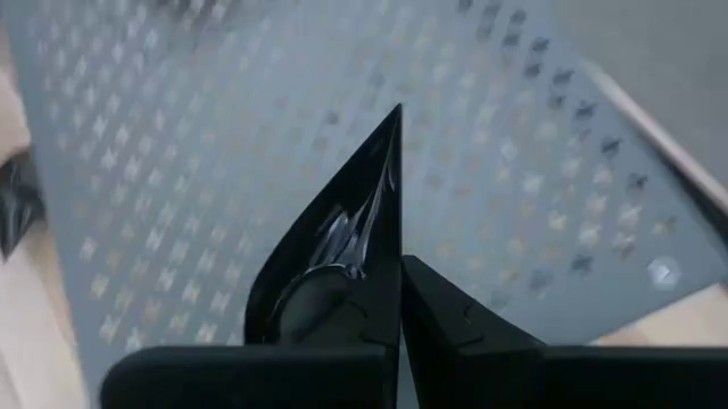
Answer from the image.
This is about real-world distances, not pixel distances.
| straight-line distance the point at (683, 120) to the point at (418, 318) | 22.0 centimetres |
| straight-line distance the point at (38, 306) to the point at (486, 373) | 35.6 centimetres |
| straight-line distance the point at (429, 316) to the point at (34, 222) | 35.5 centimetres |
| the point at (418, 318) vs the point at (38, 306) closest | The point at (418, 318) |
